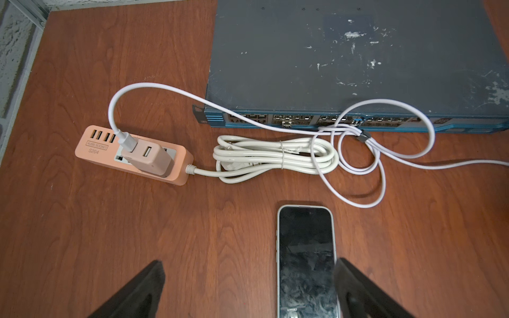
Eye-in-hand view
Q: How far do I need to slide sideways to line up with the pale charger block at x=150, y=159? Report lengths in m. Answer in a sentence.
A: With respect to the gripper tips, the lateral displacement of the pale charger block at x=150, y=159 is 0.111 meters left.
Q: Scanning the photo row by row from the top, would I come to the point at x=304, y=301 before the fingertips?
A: No.
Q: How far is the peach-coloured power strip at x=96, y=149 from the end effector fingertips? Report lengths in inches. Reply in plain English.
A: Straight-line range from the fingertips to the peach-coloured power strip at x=96, y=149: 11.0 inches.
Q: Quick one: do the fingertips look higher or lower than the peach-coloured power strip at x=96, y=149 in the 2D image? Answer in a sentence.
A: In the 2D image, the fingertips appear lower than the peach-coloured power strip at x=96, y=149.
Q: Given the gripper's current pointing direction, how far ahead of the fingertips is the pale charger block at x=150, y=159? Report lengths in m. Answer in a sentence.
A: In the gripper's forward direction, the gap from the tips to the pale charger block at x=150, y=159 measures 0.117 meters.
